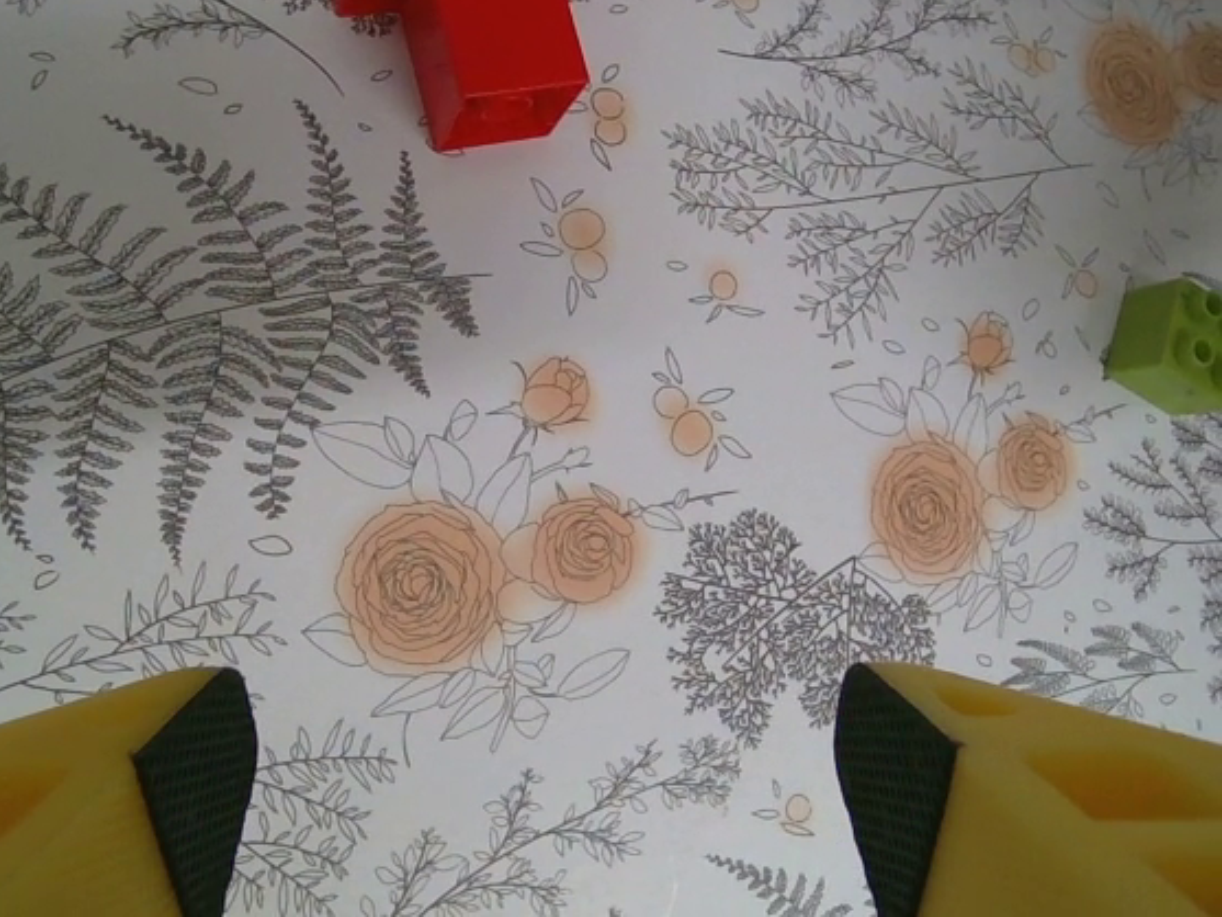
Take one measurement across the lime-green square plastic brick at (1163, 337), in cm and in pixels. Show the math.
True span ≈ 4.1 cm
Opposite edges: (1163, 284), (1163, 411)
Span in the image = 411 - 284 = 127 px
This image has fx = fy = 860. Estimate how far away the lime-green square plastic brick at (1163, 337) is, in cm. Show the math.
Depth = focal length · true span / span in the image = 860 · 4.1 / 127 = 27.8 cm
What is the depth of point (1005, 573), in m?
0.251
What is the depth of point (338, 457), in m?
0.201
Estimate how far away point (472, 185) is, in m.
0.219
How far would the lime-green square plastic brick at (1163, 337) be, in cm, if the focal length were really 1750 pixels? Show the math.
Depth = focal length · true span / span in the image = 1750 · 4.1 / 127 = 56.5 cm
